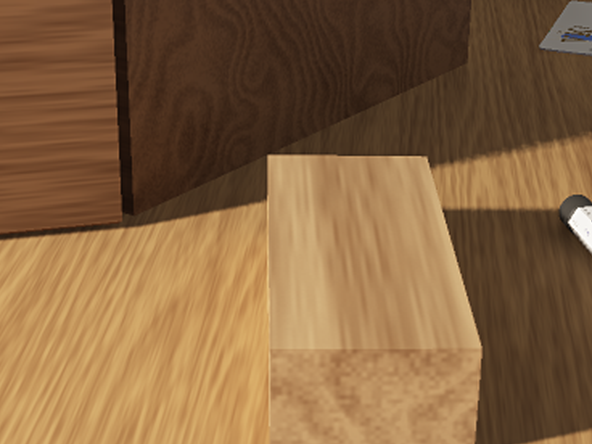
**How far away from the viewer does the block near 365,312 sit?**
Roughly 0.315 meters

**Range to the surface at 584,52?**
Roughly 0.596 meters

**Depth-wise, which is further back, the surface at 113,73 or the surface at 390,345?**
The surface at 113,73

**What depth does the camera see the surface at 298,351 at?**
Roughly 0.299 meters

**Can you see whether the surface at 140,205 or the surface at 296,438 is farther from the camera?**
The surface at 140,205

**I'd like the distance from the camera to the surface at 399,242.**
Roughly 0.350 meters

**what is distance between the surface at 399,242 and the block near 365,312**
Roughly 0.040 meters

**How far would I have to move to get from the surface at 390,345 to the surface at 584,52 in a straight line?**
Roughly 0.327 meters

